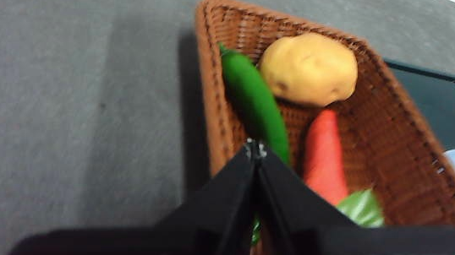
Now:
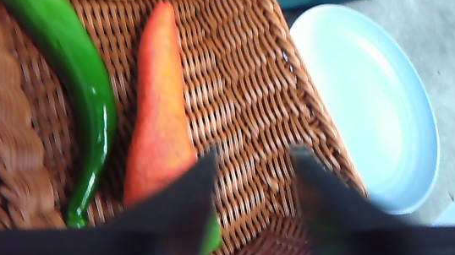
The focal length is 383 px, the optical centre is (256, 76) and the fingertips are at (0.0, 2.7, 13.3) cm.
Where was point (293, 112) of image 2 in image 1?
[445, 209]
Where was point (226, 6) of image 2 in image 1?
[376, 122]
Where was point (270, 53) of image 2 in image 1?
[419, 156]
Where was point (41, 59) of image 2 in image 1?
[241, 128]
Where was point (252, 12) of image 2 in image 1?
[400, 124]
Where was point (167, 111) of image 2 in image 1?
[329, 168]
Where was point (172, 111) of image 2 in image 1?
[332, 169]
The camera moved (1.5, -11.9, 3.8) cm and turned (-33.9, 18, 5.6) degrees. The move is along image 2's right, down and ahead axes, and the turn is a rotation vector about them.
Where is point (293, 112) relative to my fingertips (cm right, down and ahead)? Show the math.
Same point in image 1: (445, 209)
Lens distortion: small
With the camera's turn undone = (445, 209) rotated by (33.9, -18, -5.6) degrees = (308, -39)
Shift in y = -39 - 112 = -151 px
Pixels from centre = -39 - 76 = -115 px
Depth = (focal length * move down - pixels from centre * move ahead) / shift = (383 * (-11.9) - (-115) * 3.8) / (-151) = (-4557.7 - (-437)) / (-151) = -4120.7 / (-151) = 27.3 cm
Right of the camera = (x - centre x) * depth / focal length = (293 - 256) * 27.3 / 383 = 2.6 cm
Down from the camera = (y - centre y) * depth / focal length = (112 - 76) * 27.3 / 383 = 2.6 cm
Offset = (right, down, depth) - fingertips = (2.6, 2.6, 27.3) - (0.0, 2.7, 13.3) = (2.6, -0.1, 14.0) cm
If I closed now, would that point be between the fingertips? no
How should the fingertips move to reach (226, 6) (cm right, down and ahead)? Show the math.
Same point in image 1: (376, 122)
Lens distortion: small
With the camera's turn undone = (376, 122) rotated by (33.9, -18, -5.6) degrees = (247, -125)
Shift in y = -125 - 6 = -131 px
Pixels from centre = -125 - 76 = -201 px
Depth = (focal length * move down - pixels from centre * move ahead) / shift = (383 * (-11.9) - (-201) * 3.8) / (-131) = (-4557.7 - (-763.8)) / (-131) = -3793.9 / (-131) = 29.0 cm
Right of the camera = (x - centre x) * depth / focal length = (226 - 256) * 29.0 / 383 = -2.3 cm
Down from the camera = (y - centre y) * depth / focal length = (6 - 76) * 29.0 / 383 = -5.3 cm
Offset = (right, down, depth) - fingertips = (-2.3, -5.3, 29.0) - (0.0, 2.7, 13.3) = (-2.3, -8.0, 15.7) cm
If I closed now, would that point be between the fingertips? no
